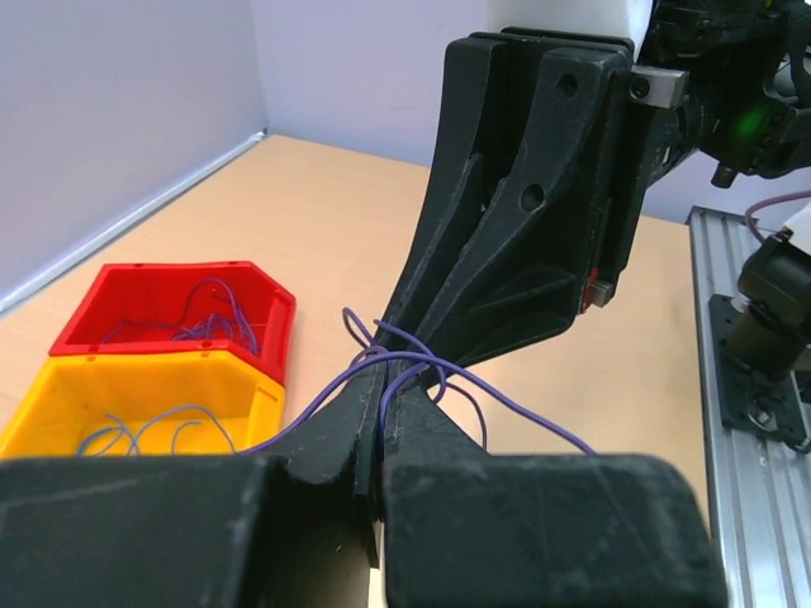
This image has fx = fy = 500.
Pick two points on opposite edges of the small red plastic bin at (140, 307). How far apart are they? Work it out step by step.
Actual size ≈ 18.1 cm
Edges: (83, 300), (290, 326)
Apparent size = √((290 - 83)² + (326 - 300)²) = 209 px
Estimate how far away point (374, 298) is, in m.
0.572
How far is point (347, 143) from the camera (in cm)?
87.1
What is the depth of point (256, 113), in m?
0.874
